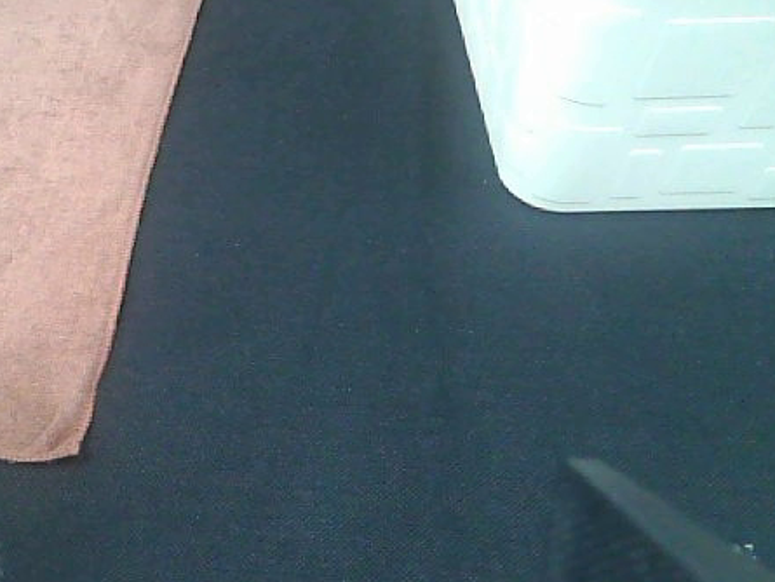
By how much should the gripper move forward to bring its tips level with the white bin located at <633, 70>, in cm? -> 30.6 cm.
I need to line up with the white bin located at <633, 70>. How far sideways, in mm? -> Right: 172 mm.
